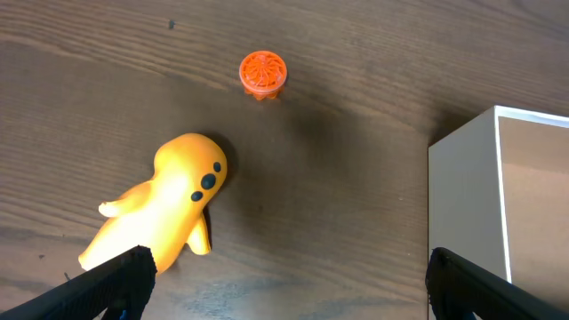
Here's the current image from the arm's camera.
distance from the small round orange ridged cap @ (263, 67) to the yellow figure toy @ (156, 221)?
0.190 meters
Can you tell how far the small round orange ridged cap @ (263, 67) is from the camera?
0.314 meters
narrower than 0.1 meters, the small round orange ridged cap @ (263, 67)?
yes
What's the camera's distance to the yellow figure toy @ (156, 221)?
0.224 meters
